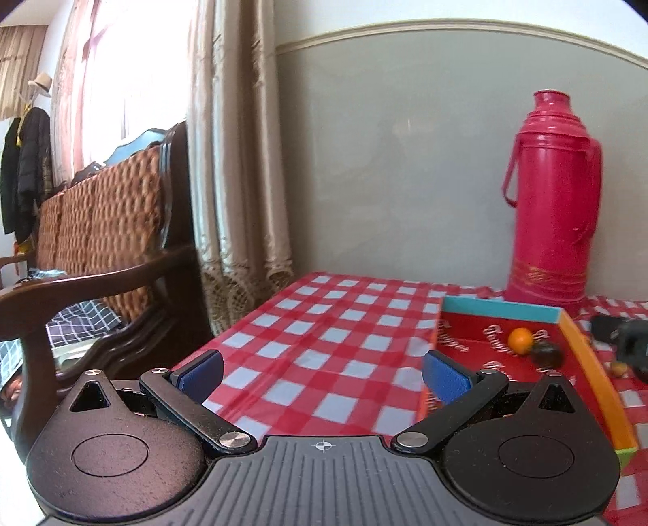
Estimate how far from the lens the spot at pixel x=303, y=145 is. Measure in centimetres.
63.1cm.
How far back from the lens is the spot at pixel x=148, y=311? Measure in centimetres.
65.0cm.
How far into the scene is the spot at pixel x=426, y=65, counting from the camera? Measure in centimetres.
46.9cm.
